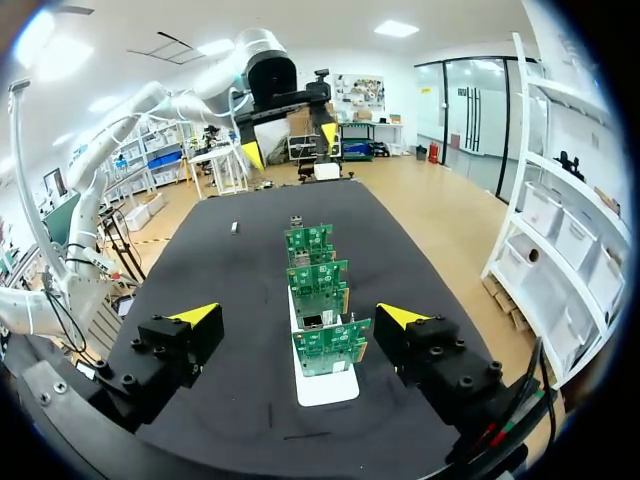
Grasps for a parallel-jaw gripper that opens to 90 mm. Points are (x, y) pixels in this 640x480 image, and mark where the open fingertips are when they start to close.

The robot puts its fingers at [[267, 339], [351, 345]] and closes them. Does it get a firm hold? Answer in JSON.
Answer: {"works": false, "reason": "finger_hits_object"}

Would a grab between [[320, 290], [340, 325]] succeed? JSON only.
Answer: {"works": false, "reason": "misses"}

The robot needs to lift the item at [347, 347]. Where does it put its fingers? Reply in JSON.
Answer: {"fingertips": [[282, 354], [377, 328]]}

